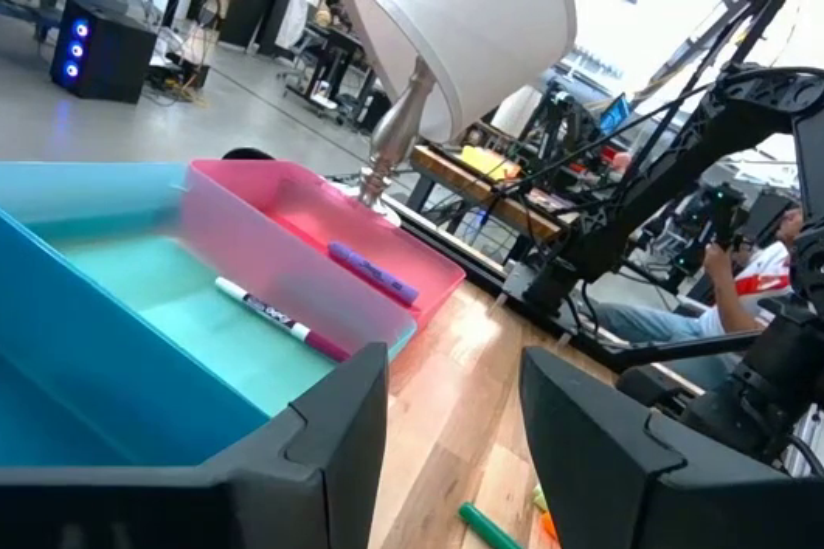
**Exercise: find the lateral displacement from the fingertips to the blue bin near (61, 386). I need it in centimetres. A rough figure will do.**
In the left-right direction, the blue bin near (61, 386) is displaced from the claw by 20 cm to the left.

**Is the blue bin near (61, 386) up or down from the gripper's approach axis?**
For pointing at the blue bin near (61, 386), the required vertical shift in gripper coordinates is down.

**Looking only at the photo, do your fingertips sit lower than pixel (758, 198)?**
Yes.

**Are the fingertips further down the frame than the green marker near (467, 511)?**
No.

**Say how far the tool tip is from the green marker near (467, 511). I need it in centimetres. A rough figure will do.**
The Euclidean distance from the gripper fingertips to the green marker near (467, 511) is 26 cm.

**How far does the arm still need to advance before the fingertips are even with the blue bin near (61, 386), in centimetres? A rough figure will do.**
The along-axis distance from the fingertips to the blue bin near (61, 386) works out to 13 cm.

